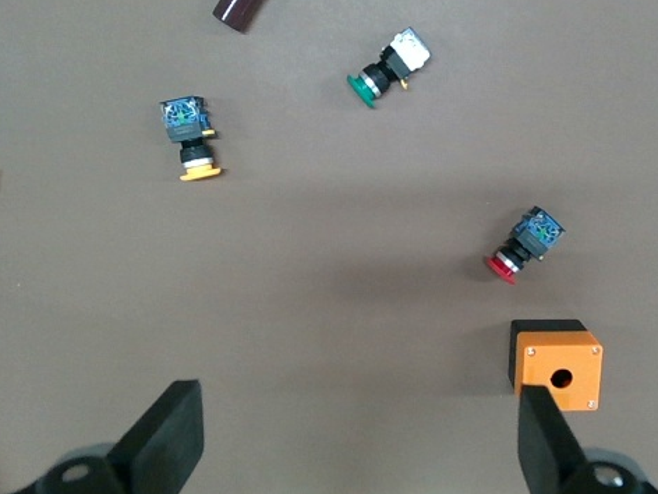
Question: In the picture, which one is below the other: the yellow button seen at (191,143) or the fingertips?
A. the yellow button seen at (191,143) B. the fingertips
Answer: B.

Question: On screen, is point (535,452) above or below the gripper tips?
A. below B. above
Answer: A.

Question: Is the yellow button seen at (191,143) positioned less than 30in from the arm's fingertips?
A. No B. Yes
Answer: B.

